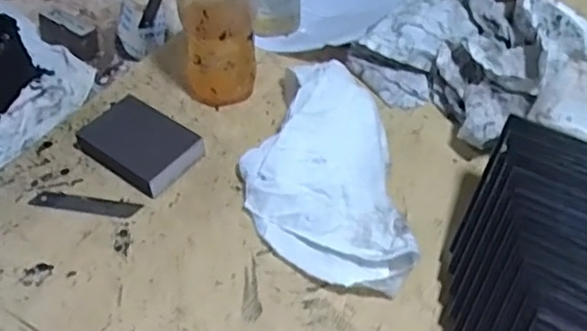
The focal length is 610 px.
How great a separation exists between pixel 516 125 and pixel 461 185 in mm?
101

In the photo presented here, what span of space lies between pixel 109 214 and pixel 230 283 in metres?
0.13

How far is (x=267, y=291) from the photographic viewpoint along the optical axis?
494 mm

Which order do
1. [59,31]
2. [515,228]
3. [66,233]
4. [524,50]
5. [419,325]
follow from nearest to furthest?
[515,228], [419,325], [66,233], [524,50], [59,31]

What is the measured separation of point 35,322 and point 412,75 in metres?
0.43

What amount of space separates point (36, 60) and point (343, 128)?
1.215 feet

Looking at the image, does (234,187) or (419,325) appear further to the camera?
(234,187)

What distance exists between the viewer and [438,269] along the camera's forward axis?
504 mm

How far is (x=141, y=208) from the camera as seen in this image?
0.55 m

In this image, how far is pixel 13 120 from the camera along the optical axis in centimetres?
63.1

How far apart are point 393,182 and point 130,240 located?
0.24m

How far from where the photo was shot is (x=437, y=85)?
63.4 centimetres

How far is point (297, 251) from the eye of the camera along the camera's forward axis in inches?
20.17

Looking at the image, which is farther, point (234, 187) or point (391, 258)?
point (234, 187)

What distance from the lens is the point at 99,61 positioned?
2.329 feet

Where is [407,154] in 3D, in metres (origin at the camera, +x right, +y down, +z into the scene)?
(0.109, -0.010, 0.589)

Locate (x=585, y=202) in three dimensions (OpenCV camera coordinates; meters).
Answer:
(0.202, 0.026, 0.426)

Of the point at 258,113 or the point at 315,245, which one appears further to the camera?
the point at 258,113

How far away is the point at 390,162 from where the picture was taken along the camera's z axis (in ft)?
1.87

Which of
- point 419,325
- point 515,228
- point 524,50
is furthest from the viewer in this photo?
point 524,50

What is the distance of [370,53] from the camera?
2.161 feet

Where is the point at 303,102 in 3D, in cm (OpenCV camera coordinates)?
(0.9, -5.7, 56.3)

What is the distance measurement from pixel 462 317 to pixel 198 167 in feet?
0.90
